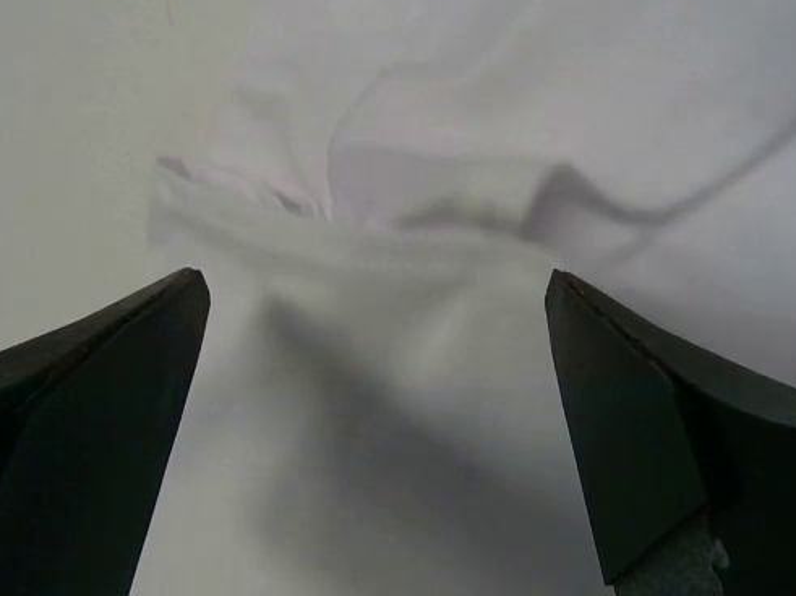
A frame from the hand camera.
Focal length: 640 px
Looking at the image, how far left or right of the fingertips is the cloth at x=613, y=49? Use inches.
2.6 in right
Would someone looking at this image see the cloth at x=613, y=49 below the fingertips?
no
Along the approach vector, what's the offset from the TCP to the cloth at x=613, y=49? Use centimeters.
7.0 cm
